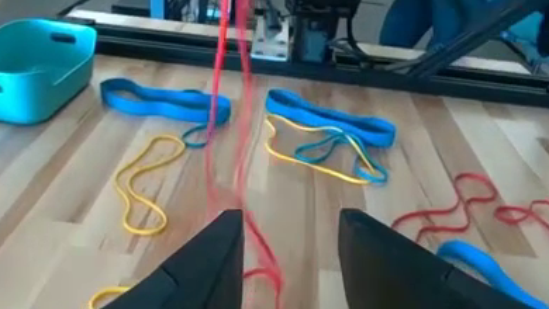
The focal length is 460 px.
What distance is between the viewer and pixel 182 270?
7.2cm

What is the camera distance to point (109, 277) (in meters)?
0.297

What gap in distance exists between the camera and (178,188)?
1.269 ft

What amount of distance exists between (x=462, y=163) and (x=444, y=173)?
0.034m

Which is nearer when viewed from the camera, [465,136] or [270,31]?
[465,136]

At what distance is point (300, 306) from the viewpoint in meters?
0.297

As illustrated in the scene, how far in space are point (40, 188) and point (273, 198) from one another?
0.632 feet

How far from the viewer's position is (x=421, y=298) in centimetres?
6.7

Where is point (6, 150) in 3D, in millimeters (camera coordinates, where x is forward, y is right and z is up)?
(402, -244, 3)

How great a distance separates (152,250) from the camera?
0.323m

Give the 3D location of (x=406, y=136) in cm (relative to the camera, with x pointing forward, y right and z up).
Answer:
(51.0, 14.5, 1.9)

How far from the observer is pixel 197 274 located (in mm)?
71

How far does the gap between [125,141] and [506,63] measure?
59.7 centimetres

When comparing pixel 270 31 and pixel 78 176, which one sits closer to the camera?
pixel 78 176

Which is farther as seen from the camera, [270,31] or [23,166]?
[270,31]

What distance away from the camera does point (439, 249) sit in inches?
13.84

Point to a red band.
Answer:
[231,80]

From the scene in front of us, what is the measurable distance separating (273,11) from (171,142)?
39.8cm
